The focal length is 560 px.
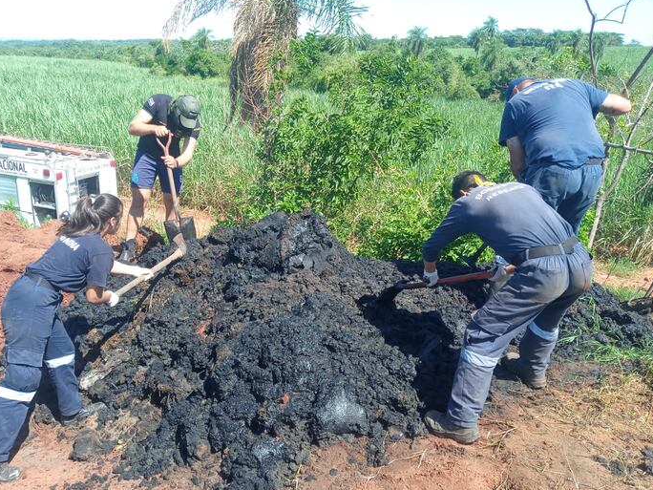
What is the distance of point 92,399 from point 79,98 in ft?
43.7

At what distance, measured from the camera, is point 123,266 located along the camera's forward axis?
3829 mm

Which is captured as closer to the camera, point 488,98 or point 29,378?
point 29,378

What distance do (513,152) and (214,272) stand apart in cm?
255

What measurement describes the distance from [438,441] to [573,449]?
77 centimetres

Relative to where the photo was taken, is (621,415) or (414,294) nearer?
(621,415)

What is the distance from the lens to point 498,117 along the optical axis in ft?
60.7

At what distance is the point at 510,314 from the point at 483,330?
0.60ft

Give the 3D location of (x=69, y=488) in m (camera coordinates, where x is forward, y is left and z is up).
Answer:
(3.30, 1.53, -1.45)

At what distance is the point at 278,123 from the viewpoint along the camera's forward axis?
6.04m

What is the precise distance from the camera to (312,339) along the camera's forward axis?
3757 millimetres

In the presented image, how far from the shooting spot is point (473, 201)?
3415 millimetres

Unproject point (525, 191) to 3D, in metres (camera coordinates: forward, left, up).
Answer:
(3.38, -1.19, 0.32)

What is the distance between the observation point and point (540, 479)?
3.04 metres

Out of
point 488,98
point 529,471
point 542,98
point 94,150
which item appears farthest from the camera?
point 488,98

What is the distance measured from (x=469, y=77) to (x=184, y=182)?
83.9 ft

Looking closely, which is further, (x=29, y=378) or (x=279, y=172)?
(x=279, y=172)

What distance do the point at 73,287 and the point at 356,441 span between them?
81.1 inches

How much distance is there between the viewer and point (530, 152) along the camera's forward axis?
3932mm

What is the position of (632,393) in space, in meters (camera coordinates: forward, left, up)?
(3.80, -2.06, -1.00)

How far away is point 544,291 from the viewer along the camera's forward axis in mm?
3283

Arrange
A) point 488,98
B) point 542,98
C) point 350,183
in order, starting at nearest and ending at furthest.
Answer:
point 542,98 < point 350,183 < point 488,98

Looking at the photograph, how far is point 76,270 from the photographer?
11.7ft
